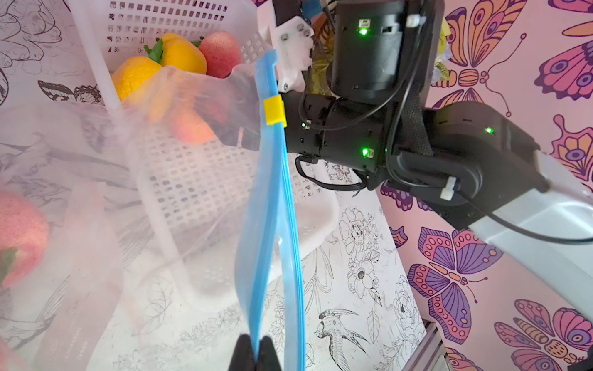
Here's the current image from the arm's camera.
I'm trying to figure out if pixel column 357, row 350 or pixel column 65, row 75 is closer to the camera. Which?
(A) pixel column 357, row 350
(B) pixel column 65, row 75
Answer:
(B) pixel column 65, row 75
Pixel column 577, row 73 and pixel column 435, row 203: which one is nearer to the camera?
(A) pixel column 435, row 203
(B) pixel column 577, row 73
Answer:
(A) pixel column 435, row 203
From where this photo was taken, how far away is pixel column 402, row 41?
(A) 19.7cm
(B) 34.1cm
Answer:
(A) 19.7cm
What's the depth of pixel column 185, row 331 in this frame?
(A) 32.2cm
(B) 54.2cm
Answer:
(A) 32.2cm
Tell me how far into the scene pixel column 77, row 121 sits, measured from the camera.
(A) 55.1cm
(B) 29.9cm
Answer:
(B) 29.9cm
